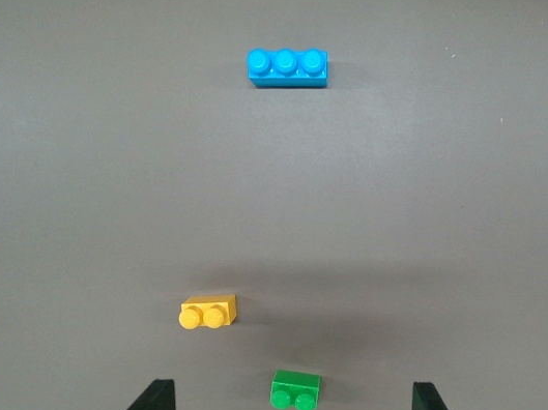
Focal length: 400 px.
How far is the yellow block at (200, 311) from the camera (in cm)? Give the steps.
Physical size: about 7.1 cm
Endpoints: (179, 313), (236, 310)
Apparent size = sqrt((236 - 179)^2 + (313 - 310)^2) = 57 px
Depth = focal length * physical size / apparent size = 400 * 7.1 / 57 = 49.8 cm
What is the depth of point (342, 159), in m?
0.53
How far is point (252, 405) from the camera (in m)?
0.58
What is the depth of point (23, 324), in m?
0.57
